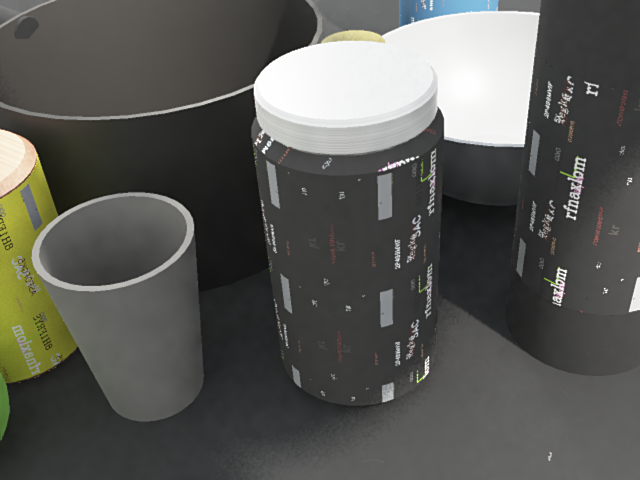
- From this vantage point, how far off is the spot at pixel (474, 402) in cm? No need to be exact. Digits only.
= 36
- Checking: how far is the jar near (352, 215) from the pot near (146, 77) in cm? No need to be exact. Digits only.
= 32
- Is the spot at pixel (508, 259) further away from the camera than the cup near (136, 315)?
= yes
- Can you tell how much farther the camera is from the pot near (146, 77) than from the spot at pixel (630, 168) in cm? No need to be exact. Digits only.
= 26
